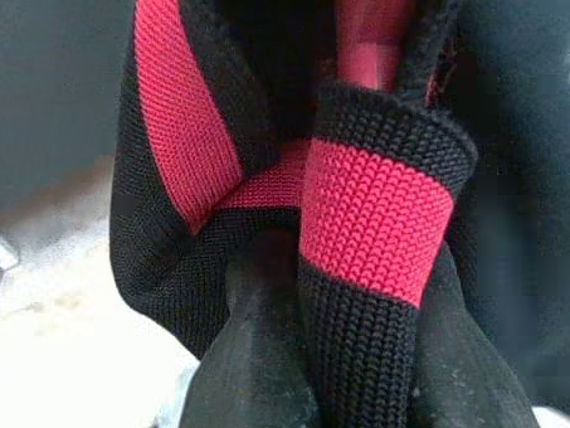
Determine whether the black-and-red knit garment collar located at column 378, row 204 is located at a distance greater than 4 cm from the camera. Yes
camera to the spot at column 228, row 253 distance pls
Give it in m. 0.098 m.
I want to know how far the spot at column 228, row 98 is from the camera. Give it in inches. About 3.1 in.
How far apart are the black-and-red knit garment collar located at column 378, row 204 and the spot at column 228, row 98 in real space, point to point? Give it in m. ~0.034 m
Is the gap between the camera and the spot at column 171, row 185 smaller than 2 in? No
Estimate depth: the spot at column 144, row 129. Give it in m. The camera is 0.085 m from the spot at column 144, row 129.
